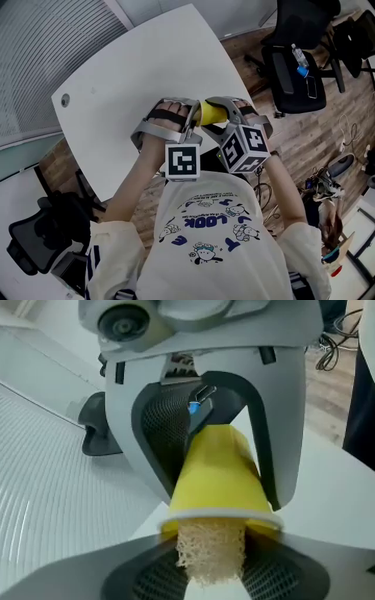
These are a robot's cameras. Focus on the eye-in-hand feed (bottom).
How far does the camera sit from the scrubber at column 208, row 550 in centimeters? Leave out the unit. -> 6.4
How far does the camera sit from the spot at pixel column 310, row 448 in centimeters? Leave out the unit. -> 19.9
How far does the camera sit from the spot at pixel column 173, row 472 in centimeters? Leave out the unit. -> 12.2
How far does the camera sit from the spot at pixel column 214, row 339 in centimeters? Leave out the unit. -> 7.0
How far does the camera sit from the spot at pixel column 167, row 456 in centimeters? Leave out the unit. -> 12.0
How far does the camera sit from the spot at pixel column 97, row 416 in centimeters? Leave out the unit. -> 78.8
